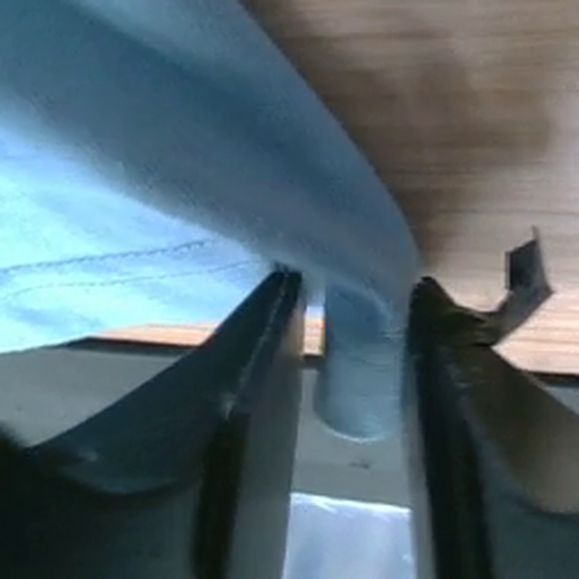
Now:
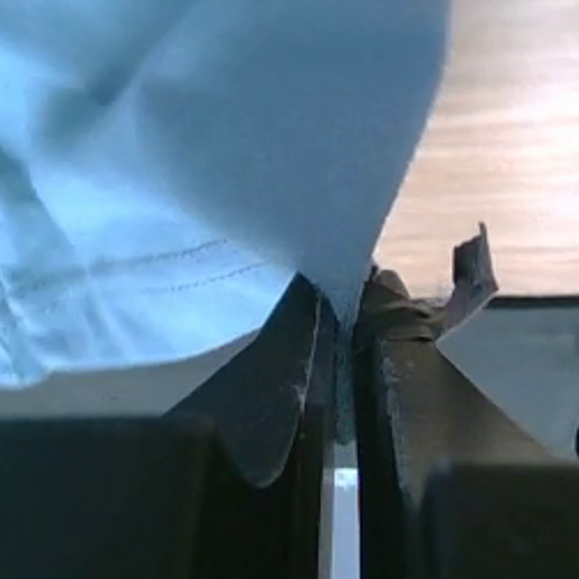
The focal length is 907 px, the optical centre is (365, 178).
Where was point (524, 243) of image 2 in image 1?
hidden
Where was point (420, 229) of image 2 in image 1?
hidden
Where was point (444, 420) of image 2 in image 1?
on the gripper
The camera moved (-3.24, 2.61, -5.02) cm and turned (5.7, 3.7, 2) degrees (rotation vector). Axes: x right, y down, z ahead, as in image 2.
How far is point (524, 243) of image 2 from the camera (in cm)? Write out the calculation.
In image 1: hidden, so can't triangulate
Depth by eye ≈ 21.4 cm
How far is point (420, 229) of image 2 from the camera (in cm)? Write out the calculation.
In image 1: hidden, so can't triangulate
Depth by eye ≈ 21.4 cm
